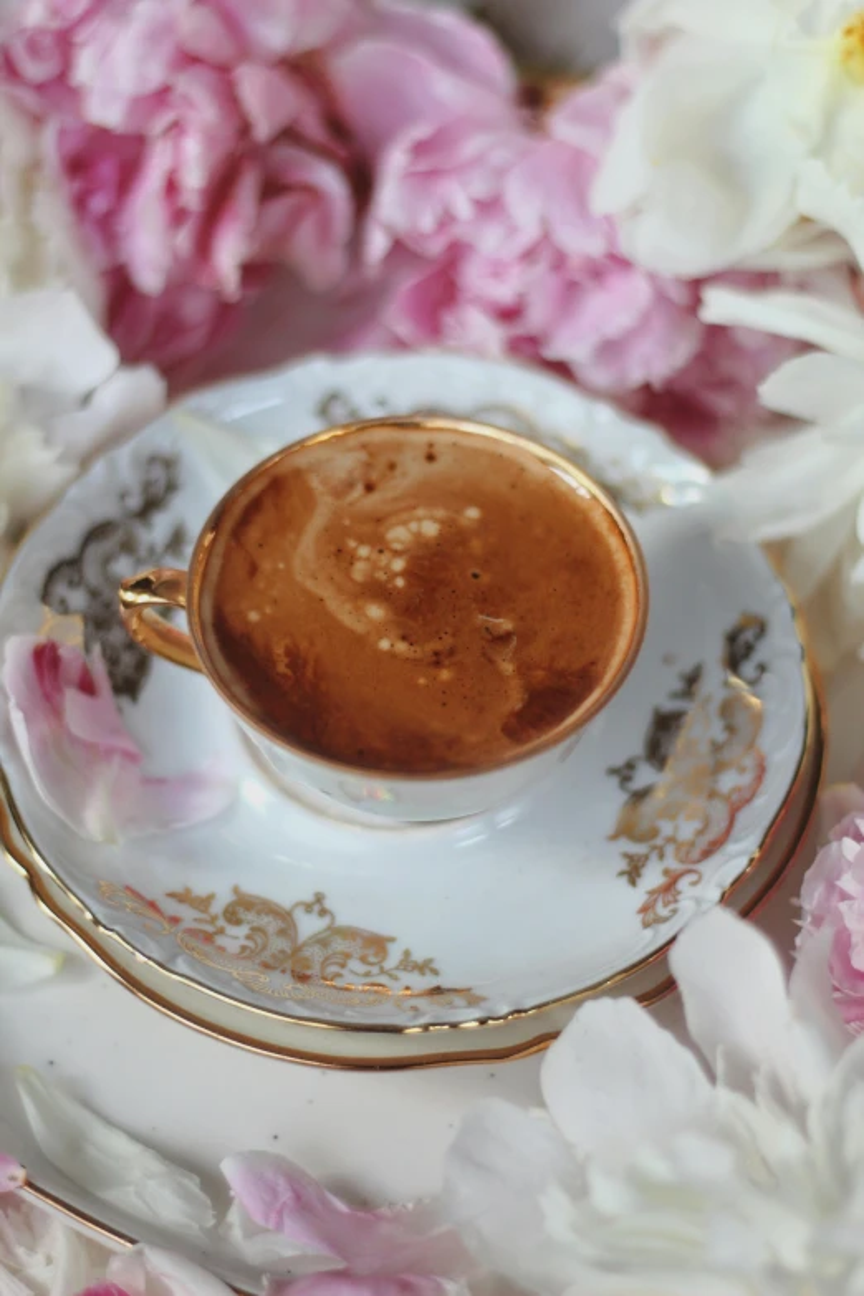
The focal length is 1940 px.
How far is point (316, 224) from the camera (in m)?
0.377
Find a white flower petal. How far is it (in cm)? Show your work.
Location: (704, 159)
Edge pixels: (664, 273), (742, 45)
Apparent size = sqrt((742 - 664)^2 + (273 - 45)^2) = 241 px
Actual size ≈ 4.0 cm
Distance from the camera = focal length * actual size / apparent size = 1940 * 4.0 / 241 = 32.2 cm
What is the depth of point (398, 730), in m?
0.306
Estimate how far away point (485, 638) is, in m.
0.319
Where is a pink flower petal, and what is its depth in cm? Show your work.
Location: (338, 1222)
Edge pixels: (222, 1171), (457, 1272)
Apparent size = sqrt((457 - 222)^2 + (1272 - 1171)^2) = 256 px
Actual size ≈ 3.7 cm
Distance from the camera = focal length * actual size / apparent size = 1940 * 3.7 / 256 = 28.0 cm
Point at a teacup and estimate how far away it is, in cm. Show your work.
Location: (408, 611)
Edge pixels: (124, 616), (646, 606)
Apparent size = sqrt((646 - 124)^2 + (616 - 606)^2) = 522 px
Actual size ≈ 8.6 cm
Distance from the camera = focal length * actual size / apparent size = 1940 * 8.6 / 522 = 32.0 cm
